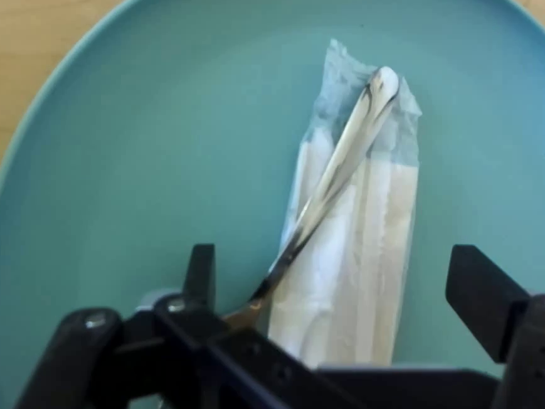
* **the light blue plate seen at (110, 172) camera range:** 15.5 cm
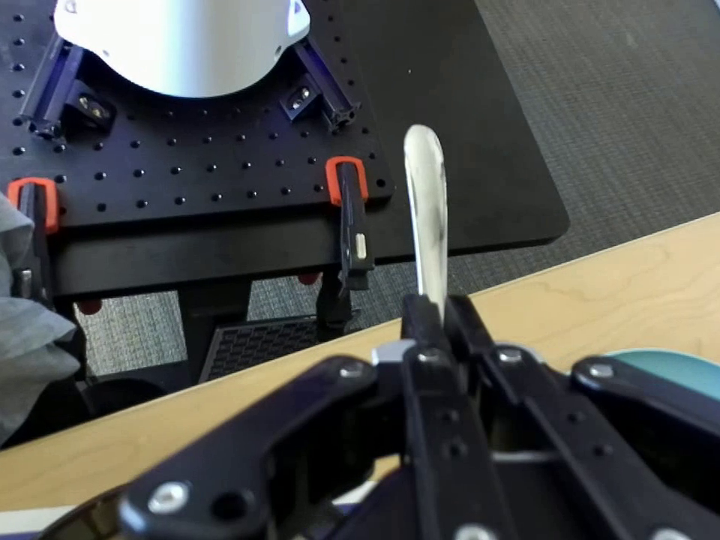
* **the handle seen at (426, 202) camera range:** 18.0 cm
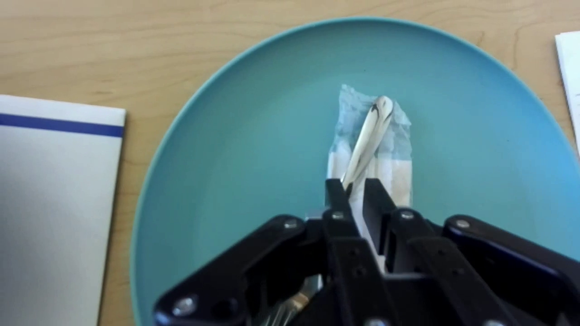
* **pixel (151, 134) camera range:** 18.6 cm
